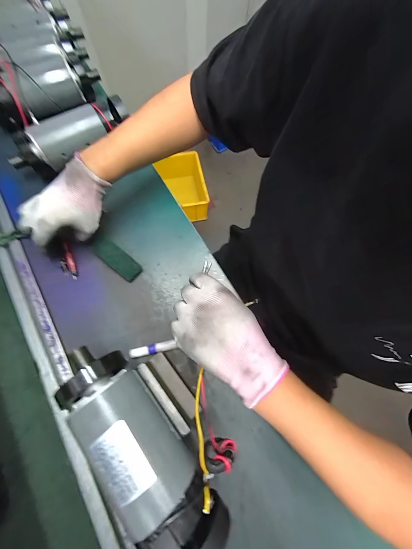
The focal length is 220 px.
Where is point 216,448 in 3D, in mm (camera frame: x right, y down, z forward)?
(11, 191, 237)

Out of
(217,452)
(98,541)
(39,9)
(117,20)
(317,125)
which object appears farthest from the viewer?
(117,20)

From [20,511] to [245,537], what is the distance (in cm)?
31.1

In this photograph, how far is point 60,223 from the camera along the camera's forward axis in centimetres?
32.1

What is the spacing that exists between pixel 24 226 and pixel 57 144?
0.597ft

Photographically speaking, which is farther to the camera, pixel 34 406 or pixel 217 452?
pixel 34 406

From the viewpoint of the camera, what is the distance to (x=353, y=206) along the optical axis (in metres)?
0.22

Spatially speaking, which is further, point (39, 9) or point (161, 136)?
point (39, 9)

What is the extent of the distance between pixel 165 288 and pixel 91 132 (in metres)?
0.34

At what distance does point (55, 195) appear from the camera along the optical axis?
1.038 feet

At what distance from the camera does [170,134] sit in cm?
34.2

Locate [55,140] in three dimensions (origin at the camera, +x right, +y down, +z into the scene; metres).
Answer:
(-0.278, -0.249, 0.399)

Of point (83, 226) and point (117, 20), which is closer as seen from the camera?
point (83, 226)

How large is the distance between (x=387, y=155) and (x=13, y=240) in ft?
1.83

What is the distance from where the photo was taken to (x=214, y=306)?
233 mm

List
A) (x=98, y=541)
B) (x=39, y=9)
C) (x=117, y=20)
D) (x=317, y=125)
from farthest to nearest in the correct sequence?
(x=117, y=20) → (x=39, y=9) → (x=98, y=541) → (x=317, y=125)

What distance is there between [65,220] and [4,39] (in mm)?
459

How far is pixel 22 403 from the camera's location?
33.1cm

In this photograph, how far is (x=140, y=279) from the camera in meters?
0.40

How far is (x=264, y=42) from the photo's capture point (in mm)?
225

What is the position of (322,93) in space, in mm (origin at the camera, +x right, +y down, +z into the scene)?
(103, -160, 190)

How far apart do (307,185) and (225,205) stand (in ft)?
3.64

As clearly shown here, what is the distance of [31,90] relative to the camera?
431mm
